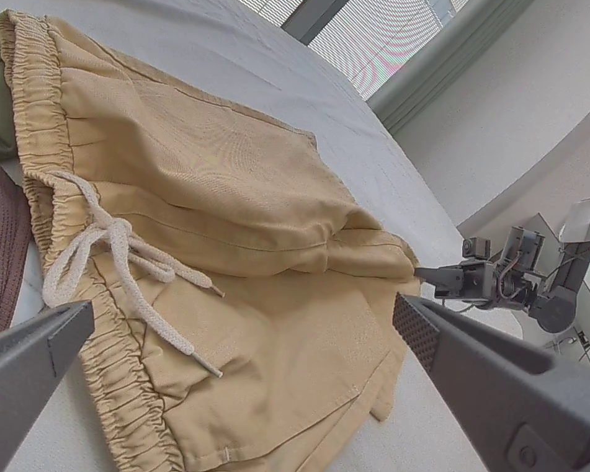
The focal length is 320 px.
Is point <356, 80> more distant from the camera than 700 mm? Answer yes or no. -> Yes.
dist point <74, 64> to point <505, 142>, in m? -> Approximately 2.262 m.
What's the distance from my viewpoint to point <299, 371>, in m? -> 0.245 m.
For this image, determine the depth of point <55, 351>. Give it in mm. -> The depth is 67 mm.
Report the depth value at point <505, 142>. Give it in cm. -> Roughly 181.7 cm from the viewpoint.
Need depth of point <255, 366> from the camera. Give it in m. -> 0.203 m or so.
